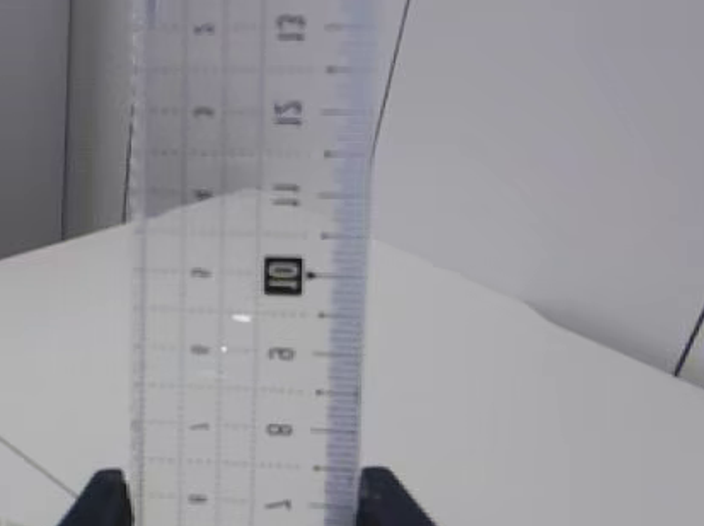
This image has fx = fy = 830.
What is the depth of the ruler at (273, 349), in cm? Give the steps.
True span ≈ 3.0 cm
Opposite edges: (135, 345), (360, 352)
Span in the image = √((360 − 135)² + (352 − 345)²) = 225 px
Distance = focal length × true span / span in the image = 830 × 3.0 / 225 = 11.1 cm
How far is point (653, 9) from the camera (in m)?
0.807
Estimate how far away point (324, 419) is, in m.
0.109
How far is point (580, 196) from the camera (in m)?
0.901
